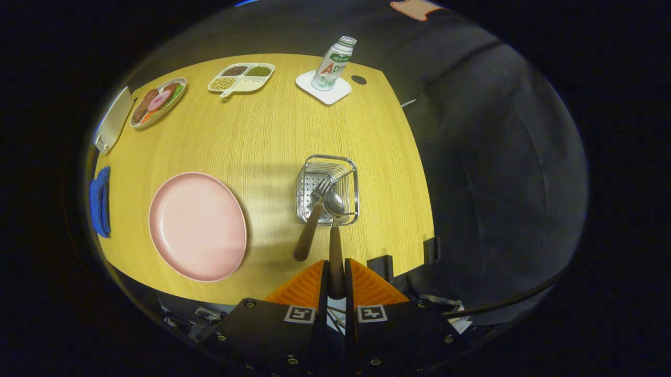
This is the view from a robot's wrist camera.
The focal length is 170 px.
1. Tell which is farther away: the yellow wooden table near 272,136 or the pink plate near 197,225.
yellow wooden table
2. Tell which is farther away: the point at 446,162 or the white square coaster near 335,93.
point at 446,162
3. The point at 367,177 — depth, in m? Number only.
0.383
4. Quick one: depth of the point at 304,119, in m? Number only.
0.359
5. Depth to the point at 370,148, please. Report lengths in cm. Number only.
40.8
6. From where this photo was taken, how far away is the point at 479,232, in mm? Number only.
578
